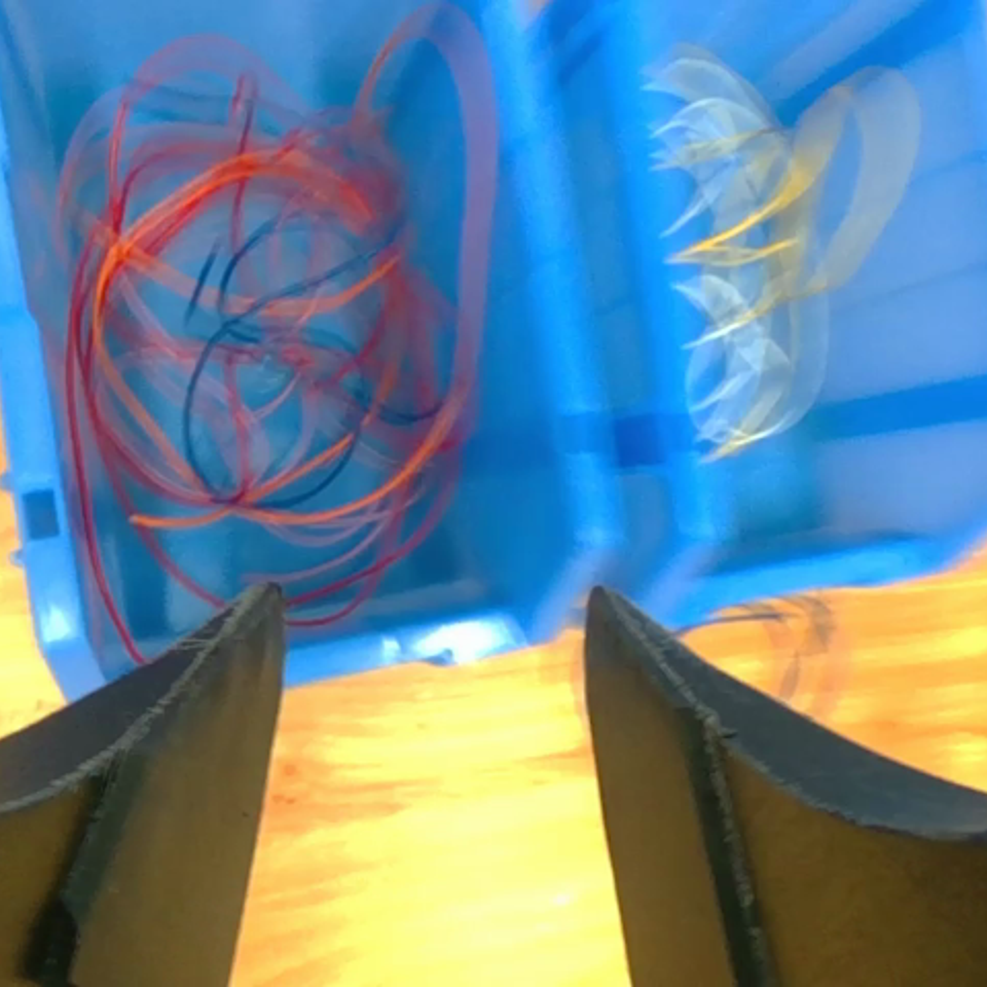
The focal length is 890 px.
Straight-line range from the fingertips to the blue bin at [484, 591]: 17.1 cm.
